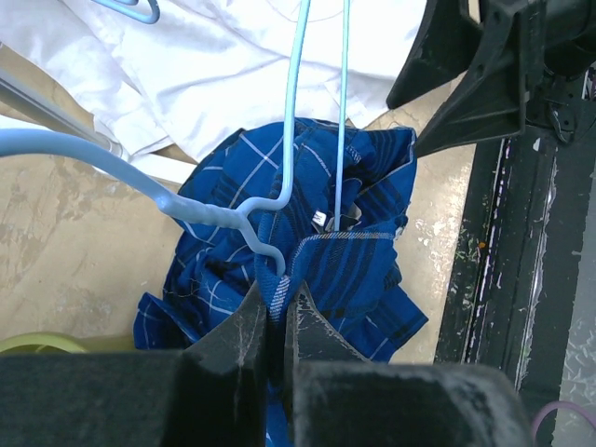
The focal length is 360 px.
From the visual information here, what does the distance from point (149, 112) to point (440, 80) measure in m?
0.355

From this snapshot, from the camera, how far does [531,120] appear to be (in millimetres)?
483

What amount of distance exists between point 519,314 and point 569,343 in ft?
0.215

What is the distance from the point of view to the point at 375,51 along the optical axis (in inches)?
17.87

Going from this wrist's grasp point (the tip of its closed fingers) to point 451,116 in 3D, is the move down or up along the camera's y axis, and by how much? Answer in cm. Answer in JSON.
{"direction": "up", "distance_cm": 10.6}

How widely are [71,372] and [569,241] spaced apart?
555 mm

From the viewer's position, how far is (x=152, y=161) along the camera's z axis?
471 mm

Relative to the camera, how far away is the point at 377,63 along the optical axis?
0.450 m

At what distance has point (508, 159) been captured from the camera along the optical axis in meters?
0.480

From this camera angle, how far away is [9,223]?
48.3 cm

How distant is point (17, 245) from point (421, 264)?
1.750 ft

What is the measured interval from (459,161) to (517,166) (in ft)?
0.246

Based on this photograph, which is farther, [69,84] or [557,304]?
[69,84]

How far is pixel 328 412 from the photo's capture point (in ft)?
0.097

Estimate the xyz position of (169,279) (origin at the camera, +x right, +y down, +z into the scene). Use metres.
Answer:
(-0.163, 0.065, 0.444)

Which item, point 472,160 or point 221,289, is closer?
point 221,289

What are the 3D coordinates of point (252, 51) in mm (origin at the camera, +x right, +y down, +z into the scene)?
(-61, -215, 442)

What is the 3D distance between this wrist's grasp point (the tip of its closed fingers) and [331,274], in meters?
0.023

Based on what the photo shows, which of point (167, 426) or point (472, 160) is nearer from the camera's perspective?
point (167, 426)

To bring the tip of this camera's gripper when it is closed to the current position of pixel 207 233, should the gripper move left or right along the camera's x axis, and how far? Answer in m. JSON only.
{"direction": "left", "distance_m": 0.107}

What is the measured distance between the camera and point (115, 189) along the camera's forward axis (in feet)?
1.599

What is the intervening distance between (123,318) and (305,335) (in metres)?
0.445

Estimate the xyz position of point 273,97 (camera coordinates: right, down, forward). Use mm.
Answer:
(-39, -171, 477)

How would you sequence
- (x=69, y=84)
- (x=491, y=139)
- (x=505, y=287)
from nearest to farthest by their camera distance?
(x=491, y=139) < (x=505, y=287) < (x=69, y=84)

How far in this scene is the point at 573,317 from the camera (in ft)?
1.440

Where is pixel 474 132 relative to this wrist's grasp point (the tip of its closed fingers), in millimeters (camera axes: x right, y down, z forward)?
(143, -98, 134)

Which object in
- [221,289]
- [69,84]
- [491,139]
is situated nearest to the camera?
[491,139]
